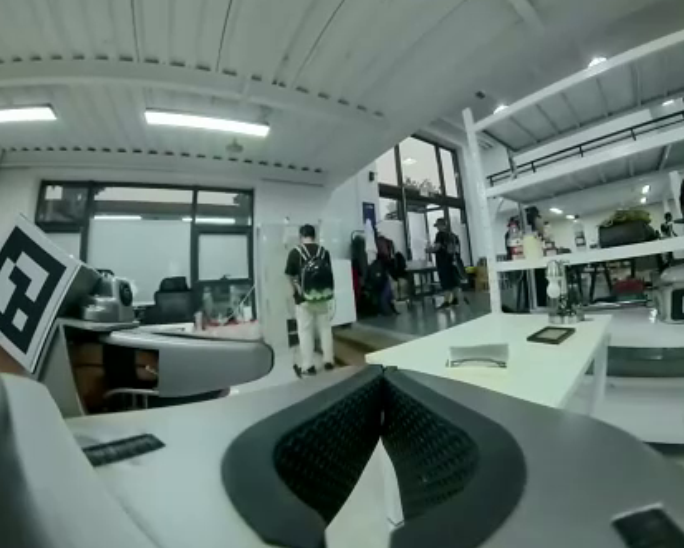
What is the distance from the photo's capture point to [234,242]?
384.6 cm

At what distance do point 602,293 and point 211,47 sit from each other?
5.38 metres

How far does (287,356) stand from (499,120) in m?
3.27

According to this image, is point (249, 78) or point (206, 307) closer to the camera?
point (249, 78)

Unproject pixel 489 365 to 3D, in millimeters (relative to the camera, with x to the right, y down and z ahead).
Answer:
(348, 233, 531)

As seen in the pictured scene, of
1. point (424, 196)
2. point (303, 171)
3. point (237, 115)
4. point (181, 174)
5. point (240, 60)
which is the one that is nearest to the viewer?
point (240, 60)

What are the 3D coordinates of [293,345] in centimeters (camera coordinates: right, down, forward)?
(-69.1, 101.5, 357.4)

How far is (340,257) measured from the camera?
4.18m

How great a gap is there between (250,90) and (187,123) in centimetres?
63.9

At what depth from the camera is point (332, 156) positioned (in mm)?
3552

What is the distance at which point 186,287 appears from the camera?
269.7 cm

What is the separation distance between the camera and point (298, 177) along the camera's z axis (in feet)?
13.10

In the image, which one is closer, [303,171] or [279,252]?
[279,252]

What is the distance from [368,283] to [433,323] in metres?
1.30

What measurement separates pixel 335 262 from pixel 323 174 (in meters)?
1.62

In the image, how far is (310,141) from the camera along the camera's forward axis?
3.13 metres

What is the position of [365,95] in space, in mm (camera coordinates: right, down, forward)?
(185, -1823, 2156)

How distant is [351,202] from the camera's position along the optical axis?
14.663 feet

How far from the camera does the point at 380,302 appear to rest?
13.441ft

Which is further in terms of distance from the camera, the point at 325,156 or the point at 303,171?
the point at 303,171

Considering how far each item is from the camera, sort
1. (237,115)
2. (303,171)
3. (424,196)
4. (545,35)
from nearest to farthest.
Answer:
(545,35)
(237,115)
(303,171)
(424,196)

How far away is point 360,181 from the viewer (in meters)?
4.56

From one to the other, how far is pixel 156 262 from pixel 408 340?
3.59 metres
